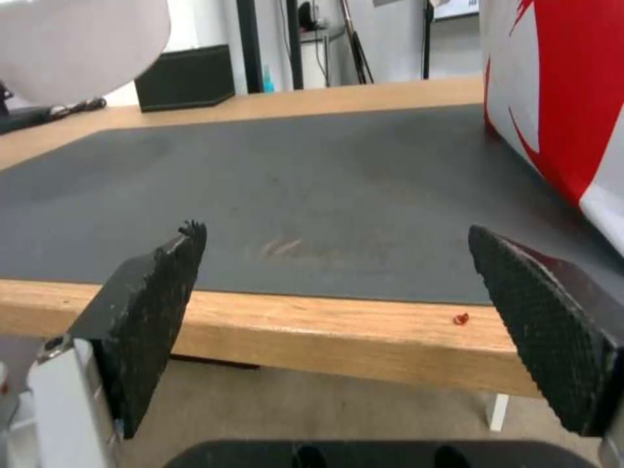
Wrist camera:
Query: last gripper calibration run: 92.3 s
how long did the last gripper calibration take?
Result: It took 92.3 s.
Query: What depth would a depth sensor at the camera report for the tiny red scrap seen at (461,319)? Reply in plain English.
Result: About 17.9 centimetres.
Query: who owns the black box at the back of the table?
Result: Can't tell from the photo.
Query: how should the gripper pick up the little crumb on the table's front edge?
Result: Close the fingertips gently right around it, keeping them just clear of the wood.
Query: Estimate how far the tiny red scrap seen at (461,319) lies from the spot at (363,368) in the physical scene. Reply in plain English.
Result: Around 6.0 centimetres, point to point.
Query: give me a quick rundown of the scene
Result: Two dark, textured gripper fingers are open in front of a wooden table with a grey surface on top. A red-and-white object stands on the right, a pale rounded shape hangs into view at upper left, and a black box sits toward the back. A tiny red scrap lies on the front wooden edge.
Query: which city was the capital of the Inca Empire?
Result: Cusco
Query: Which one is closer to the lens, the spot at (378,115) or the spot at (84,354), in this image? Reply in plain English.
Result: That would be the spot at (84,354).
